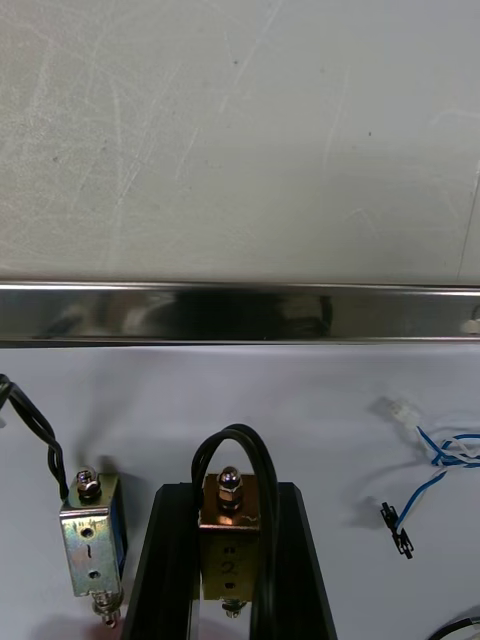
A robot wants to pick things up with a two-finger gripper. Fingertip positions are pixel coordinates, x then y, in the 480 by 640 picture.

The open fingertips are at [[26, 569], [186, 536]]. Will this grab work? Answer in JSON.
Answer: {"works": true}

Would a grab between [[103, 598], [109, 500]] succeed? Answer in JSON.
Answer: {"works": false, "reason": "too_narrow"}

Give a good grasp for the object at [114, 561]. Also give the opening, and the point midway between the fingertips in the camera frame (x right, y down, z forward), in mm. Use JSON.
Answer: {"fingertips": [[45, 563], [166, 539]], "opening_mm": 38, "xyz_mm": [-38, 74, 120]}

